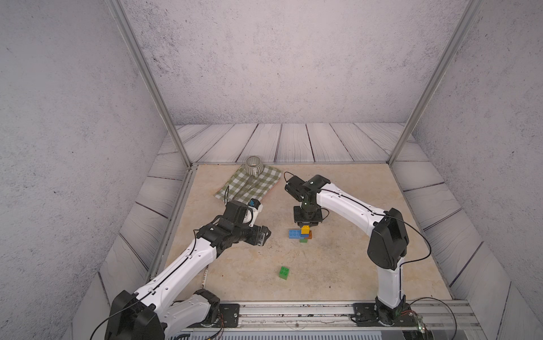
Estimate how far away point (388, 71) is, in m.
0.891
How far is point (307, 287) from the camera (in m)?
0.813
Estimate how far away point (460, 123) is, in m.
0.793
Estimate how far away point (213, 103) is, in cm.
99.5
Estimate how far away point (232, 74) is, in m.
0.901
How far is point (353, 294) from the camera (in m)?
0.793
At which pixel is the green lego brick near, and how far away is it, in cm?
(284, 272), 81.2 cm
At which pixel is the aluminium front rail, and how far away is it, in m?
(267, 318), 0.751 m
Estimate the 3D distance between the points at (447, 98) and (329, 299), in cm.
91.0
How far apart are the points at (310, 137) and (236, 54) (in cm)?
52.8
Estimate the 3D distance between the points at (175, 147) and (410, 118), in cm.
120.2
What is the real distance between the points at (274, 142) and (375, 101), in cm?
53.0
